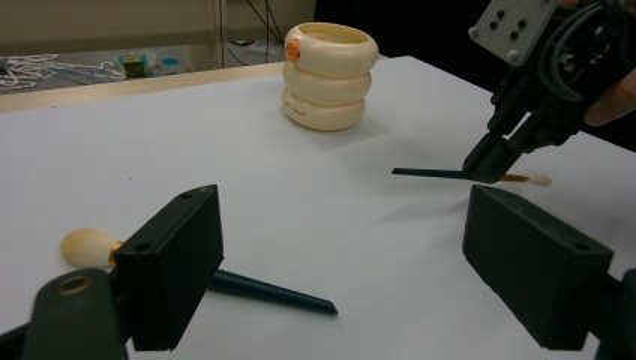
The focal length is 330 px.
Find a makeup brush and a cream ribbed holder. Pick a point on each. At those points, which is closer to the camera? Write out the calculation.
Makeup brush: pixel (89, 245), depth ≈ 20.4 cm
Cream ribbed holder: pixel (332, 54), depth ≈ 31.8 cm
Compare the depths: 20.4 < 31.8
Answer: makeup brush
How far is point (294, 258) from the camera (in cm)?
23.2
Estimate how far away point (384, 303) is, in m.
0.213
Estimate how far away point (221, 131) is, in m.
0.354
